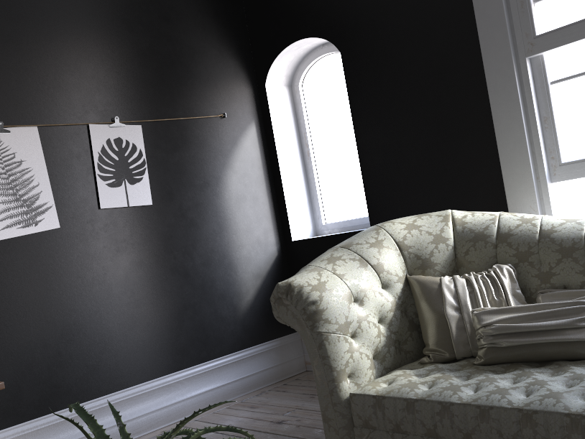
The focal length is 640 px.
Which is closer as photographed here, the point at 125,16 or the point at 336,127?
the point at 125,16

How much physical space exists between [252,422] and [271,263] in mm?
1503

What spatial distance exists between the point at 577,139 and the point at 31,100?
3245mm

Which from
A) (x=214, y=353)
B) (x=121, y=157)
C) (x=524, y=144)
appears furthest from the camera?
(x=214, y=353)

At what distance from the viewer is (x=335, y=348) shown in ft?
9.39

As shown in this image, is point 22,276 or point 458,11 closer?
point 22,276

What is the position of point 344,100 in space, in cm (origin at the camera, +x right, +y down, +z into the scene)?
(42, -96, 516)

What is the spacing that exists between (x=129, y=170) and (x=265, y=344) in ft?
5.73

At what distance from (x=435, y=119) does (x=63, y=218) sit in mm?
2485

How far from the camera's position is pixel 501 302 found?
9.82 feet

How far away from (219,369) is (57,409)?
1238mm

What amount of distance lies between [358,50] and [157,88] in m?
1.48

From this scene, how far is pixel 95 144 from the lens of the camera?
13.8 feet

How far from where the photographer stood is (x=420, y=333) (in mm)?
3232

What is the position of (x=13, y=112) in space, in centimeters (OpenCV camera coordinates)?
(-171, -66, 388)

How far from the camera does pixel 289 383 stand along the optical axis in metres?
4.93

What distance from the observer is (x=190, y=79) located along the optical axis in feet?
16.0

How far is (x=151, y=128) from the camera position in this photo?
15.0ft

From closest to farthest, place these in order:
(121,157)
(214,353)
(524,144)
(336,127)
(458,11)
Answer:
(524,144), (458,11), (121,157), (214,353), (336,127)

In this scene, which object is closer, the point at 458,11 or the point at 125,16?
the point at 458,11

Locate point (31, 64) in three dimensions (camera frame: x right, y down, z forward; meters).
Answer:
(-1.65, -0.98, 4.00)

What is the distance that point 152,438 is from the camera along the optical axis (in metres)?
4.05

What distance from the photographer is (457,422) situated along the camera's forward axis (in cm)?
240
